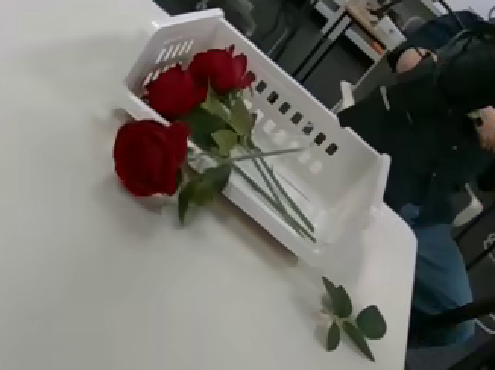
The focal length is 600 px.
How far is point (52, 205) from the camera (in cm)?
56.6
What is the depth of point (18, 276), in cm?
48.1
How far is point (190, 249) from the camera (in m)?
0.655
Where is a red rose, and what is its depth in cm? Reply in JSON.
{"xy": [148, 156], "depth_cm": 62.2}
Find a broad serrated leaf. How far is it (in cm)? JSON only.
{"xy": [339, 302], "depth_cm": 75.1}
